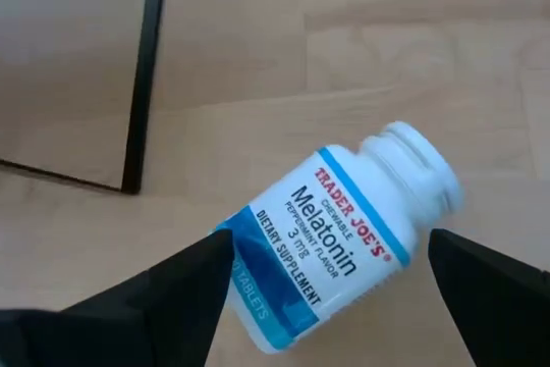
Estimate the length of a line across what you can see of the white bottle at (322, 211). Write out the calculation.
True size ≈ 4.2 cm
Endpoints: (294, 170), (373, 285)
Size in the image = sqrt((373 - 294)^2 + (285 - 170)^2) = 140 px
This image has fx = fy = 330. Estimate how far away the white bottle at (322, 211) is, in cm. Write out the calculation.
Depth = focal length * true size / size in the image = 330 * 4.2 / 140 = 9.9 cm
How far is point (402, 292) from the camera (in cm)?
13.0
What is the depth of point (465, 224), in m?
0.131
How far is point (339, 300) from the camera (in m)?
0.095
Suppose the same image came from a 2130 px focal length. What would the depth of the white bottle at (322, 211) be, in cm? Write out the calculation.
Depth = focal length * true size / size in the image = 2130 * 4.2 / 140 = 63.9 cm
